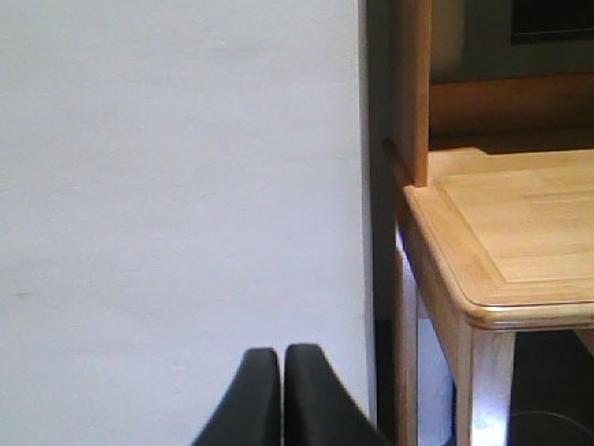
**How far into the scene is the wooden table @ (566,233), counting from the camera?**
68 cm

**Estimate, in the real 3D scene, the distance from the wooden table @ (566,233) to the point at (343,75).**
29 cm

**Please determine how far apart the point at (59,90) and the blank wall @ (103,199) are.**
14 cm

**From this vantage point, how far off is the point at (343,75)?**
78 cm

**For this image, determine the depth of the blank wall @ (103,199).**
84 cm

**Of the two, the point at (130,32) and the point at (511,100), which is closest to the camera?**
the point at (130,32)

